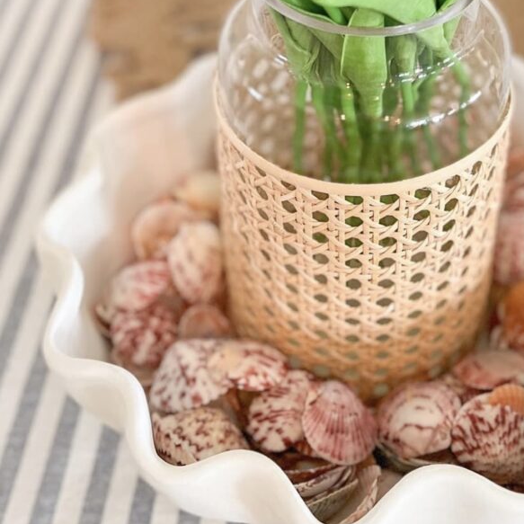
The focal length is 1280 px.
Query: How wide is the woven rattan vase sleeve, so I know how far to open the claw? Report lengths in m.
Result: 0.117
